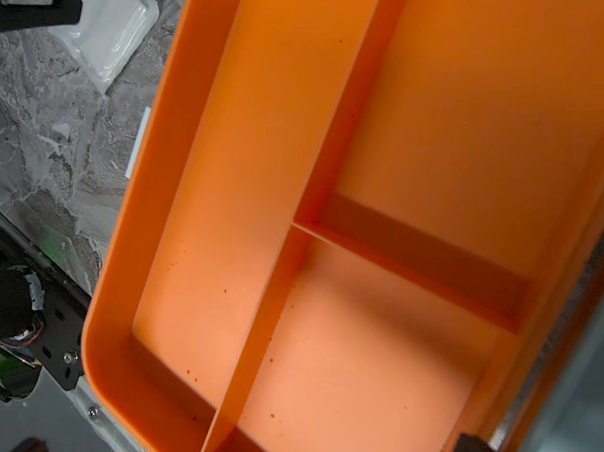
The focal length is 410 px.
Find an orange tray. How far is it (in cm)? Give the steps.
Location: (438, 42)
Edges: (164, 72), (572, 286)
Apparent size = sqrt((572 - 164)^2 + (286 - 72)^2) = 461 px
Physical size: about 16.4 cm
Distance from the camera = focal length * physical size / apparent size = 410 * 16.4 / 461 = 14.6 cm
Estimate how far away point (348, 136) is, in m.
0.155
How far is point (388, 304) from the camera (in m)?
0.149
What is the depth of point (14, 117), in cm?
44.8
